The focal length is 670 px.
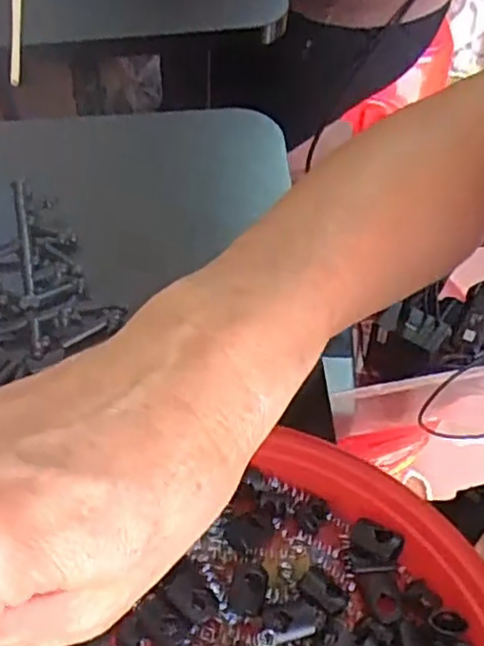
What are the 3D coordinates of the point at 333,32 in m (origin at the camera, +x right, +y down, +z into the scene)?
(0.106, -0.338, 0.836)

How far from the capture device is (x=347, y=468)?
11.09 inches

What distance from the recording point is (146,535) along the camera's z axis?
0.485 ft

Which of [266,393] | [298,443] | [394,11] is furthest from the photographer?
[394,11]

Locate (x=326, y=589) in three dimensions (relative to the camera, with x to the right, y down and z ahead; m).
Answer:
(0.034, 0.108, 0.264)

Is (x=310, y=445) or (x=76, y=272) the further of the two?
(x=76, y=272)

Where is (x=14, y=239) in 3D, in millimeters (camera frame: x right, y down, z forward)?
(-128, -47, 372)

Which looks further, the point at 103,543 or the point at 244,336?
the point at 244,336

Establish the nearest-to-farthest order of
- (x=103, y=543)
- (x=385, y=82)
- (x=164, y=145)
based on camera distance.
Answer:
(x=103, y=543) → (x=164, y=145) → (x=385, y=82)

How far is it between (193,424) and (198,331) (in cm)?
2.9

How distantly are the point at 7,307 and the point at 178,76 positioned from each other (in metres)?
0.517

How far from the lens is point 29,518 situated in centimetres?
13.1

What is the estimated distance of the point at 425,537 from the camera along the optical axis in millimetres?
268

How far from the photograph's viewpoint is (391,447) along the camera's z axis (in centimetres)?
84.0

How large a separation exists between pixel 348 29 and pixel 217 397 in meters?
0.778

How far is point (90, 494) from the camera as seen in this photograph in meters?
0.141

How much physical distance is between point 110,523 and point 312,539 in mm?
158

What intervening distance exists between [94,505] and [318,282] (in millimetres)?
97

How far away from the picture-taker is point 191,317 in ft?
0.599

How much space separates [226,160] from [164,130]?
44 mm

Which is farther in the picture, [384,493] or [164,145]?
[164,145]

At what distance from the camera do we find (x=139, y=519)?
147 mm

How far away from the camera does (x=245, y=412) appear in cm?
17.2
